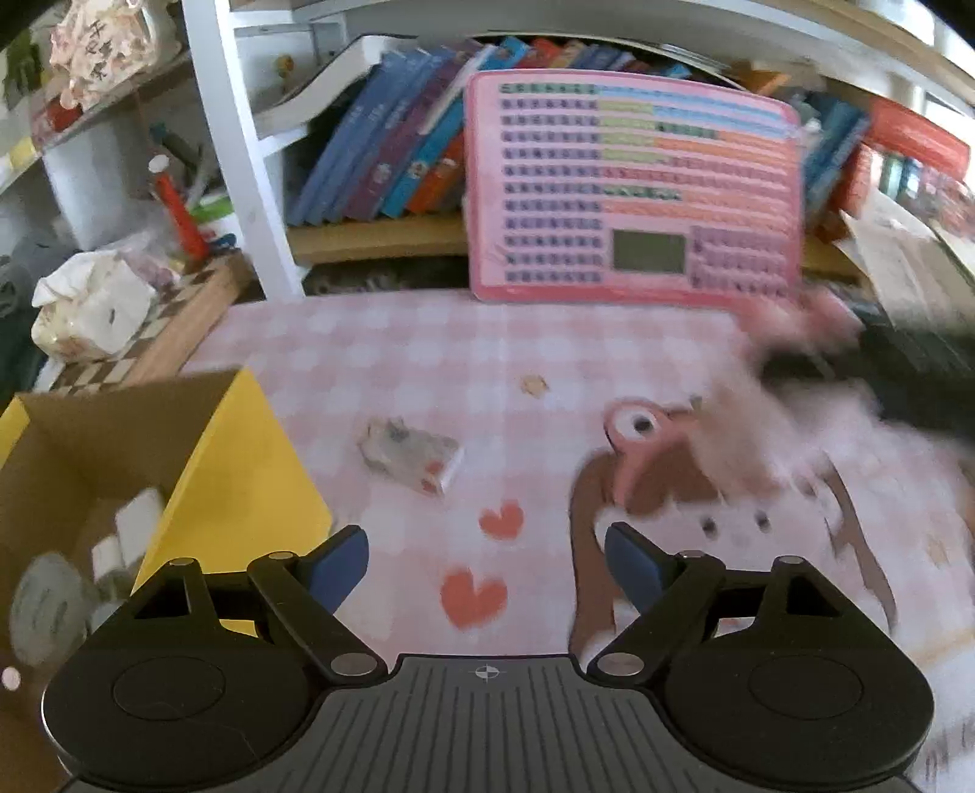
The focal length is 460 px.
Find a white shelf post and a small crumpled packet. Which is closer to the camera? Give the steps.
White shelf post: at (244, 159), depth ≈ 33.3 cm
Small crumpled packet: at (412, 455), depth ≈ 26.9 cm
Compare the depths: 26.9 < 33.3
Closer: small crumpled packet
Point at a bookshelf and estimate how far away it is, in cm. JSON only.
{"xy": [378, 171], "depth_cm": 42.5}
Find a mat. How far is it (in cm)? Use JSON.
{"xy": [488, 366], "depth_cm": 34.0}
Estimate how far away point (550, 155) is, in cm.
34.2
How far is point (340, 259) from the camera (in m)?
0.44
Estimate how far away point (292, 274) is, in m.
0.44
